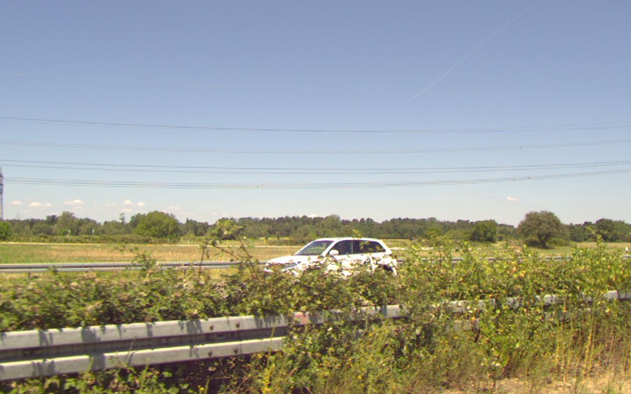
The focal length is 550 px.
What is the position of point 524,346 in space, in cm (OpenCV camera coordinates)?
(209, 145, 563)

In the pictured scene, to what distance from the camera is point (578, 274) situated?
665cm

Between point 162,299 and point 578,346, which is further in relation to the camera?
point 578,346

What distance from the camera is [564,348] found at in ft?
19.0

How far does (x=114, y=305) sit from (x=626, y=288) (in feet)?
21.1

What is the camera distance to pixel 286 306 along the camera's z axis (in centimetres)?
454

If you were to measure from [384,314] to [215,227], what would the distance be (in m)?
1.92

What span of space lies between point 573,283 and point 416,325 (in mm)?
2712

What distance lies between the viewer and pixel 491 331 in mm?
5406

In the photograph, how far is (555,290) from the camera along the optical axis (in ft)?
21.0

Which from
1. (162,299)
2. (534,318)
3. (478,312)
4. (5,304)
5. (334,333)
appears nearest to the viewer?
(5,304)

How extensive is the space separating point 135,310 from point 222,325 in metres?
0.66

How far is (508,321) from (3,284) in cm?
445

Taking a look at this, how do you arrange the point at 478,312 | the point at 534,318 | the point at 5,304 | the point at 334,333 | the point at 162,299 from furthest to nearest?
1. the point at 534,318
2. the point at 478,312
3. the point at 334,333
4. the point at 162,299
5. the point at 5,304

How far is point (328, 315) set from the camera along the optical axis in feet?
15.6

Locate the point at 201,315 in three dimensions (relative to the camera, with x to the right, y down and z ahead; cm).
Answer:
(-86, 86, 406)

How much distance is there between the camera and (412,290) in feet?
17.4

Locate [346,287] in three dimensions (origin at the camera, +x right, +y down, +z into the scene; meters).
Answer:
(0.27, 0.78, 4.94)

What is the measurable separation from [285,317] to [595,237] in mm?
4991

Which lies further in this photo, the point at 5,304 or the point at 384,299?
the point at 384,299

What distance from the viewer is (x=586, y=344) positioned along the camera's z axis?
588 cm

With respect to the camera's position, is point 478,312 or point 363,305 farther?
point 478,312

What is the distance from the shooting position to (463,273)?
5.81m
